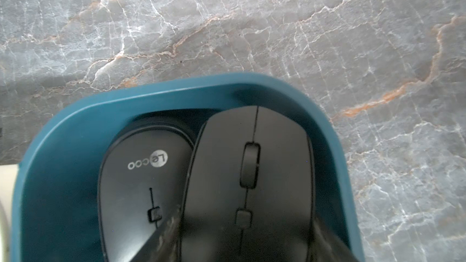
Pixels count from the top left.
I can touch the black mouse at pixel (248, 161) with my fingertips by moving 0.1 centimeters to the right, 3.6 centimeters up and 0.3 centimeters back.
